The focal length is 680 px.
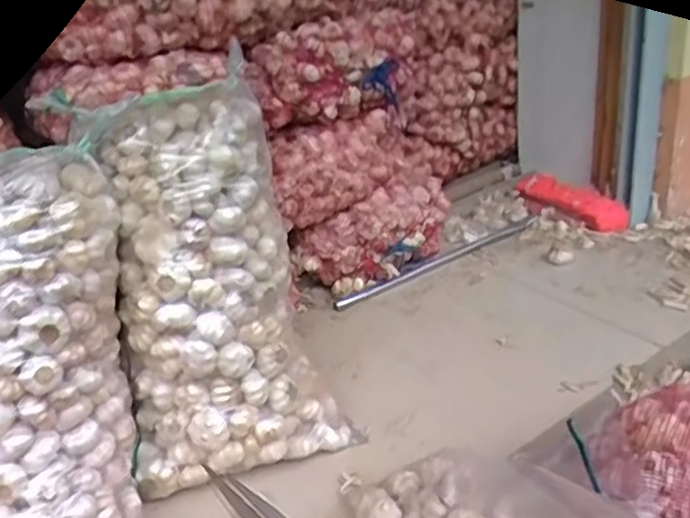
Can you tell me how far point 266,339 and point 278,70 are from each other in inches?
20.28

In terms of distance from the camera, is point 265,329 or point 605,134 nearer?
point 265,329

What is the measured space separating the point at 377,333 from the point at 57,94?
73.7cm

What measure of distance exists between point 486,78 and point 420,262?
55.5 cm

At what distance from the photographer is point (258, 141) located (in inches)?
40.35

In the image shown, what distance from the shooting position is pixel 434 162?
1772 mm

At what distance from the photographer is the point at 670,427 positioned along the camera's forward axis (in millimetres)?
817

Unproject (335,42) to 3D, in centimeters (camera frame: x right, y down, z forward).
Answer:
(-1.9, -40.6, 126.5)

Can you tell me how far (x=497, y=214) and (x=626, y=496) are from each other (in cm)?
109.7

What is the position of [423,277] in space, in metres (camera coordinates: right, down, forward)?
(0.180, 0.043, 1.556)

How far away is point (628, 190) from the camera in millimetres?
1603

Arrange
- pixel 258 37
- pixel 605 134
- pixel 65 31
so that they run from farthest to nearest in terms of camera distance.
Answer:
1. pixel 605 134
2. pixel 258 37
3. pixel 65 31

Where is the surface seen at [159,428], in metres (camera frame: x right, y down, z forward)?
(-0.273, 0.249, 0.993)

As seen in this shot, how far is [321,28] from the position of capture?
126.4 centimetres

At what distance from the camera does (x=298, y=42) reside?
1253mm

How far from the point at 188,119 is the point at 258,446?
485 millimetres

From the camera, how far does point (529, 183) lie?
5.992ft

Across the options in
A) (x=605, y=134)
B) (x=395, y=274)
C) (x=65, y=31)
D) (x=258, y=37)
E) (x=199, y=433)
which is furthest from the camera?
(x=605, y=134)

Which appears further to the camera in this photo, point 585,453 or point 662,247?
point 662,247

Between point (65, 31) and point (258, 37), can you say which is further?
point (258, 37)

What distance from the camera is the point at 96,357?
0.912 m

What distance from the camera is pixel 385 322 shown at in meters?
1.400

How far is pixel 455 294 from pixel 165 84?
0.739m
